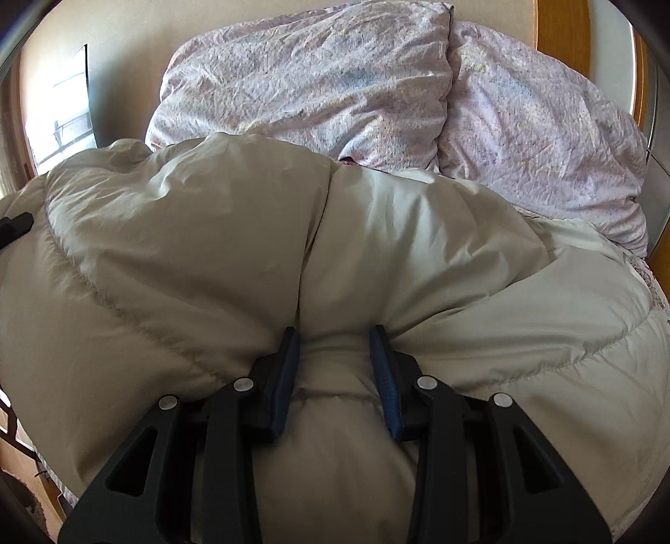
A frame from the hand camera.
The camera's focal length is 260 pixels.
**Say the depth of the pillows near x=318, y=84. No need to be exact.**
about 333 mm

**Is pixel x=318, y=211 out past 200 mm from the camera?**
no

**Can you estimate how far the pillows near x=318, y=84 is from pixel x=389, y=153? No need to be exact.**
about 167 mm

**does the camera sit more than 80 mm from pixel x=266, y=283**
yes

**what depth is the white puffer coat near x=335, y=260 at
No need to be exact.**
about 119 mm

